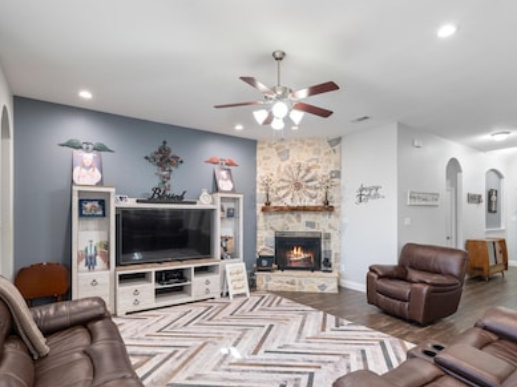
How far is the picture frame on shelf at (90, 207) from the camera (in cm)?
393.2
